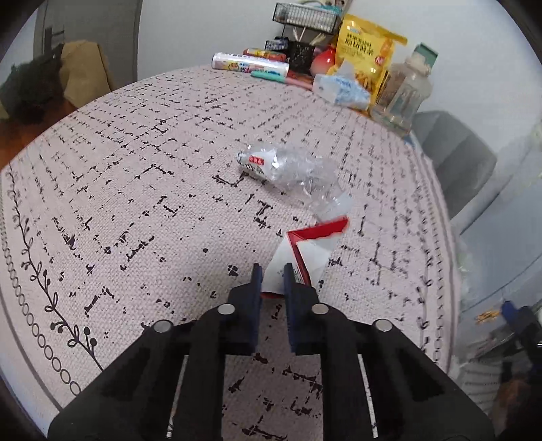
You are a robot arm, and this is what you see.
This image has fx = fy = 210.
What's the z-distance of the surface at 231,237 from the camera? 14.8cm
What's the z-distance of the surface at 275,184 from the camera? 16.9cm
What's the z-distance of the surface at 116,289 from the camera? 10.1cm
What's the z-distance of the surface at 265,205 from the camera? 17.5cm
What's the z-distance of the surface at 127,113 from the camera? 23.1cm
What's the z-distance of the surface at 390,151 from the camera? 33.4cm
